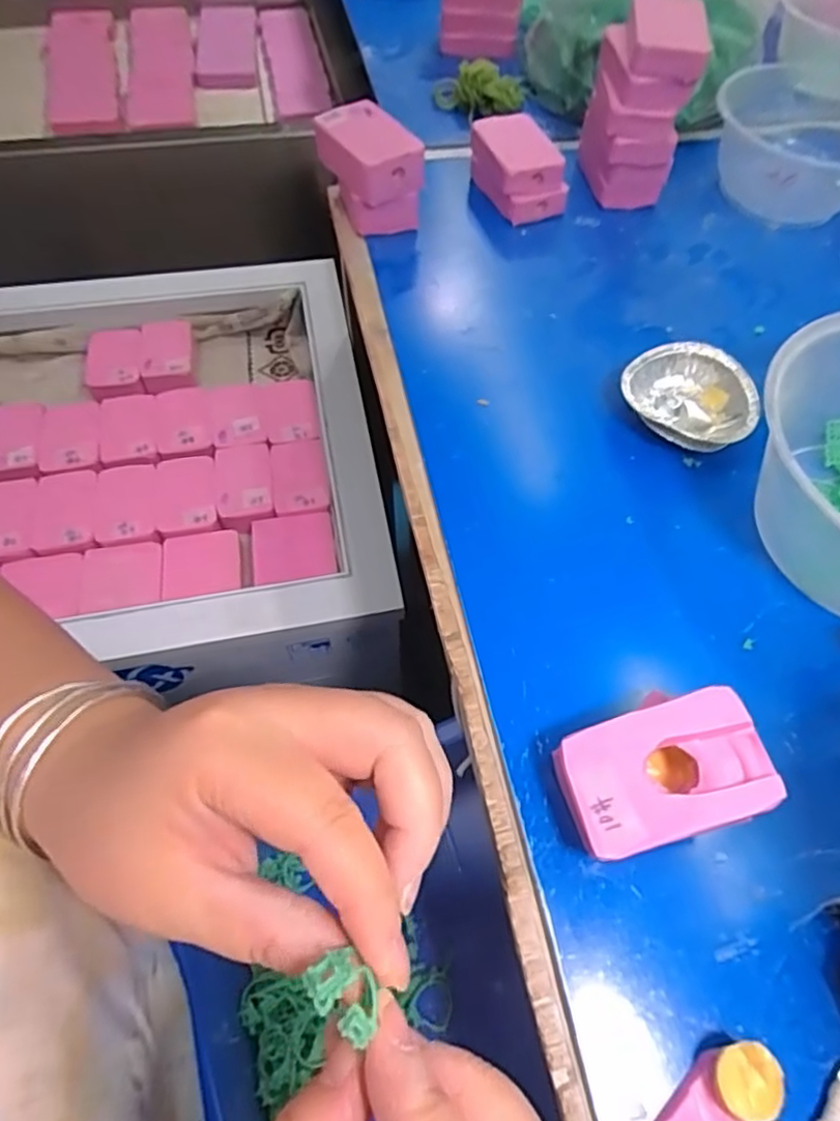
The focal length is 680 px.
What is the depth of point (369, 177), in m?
0.441
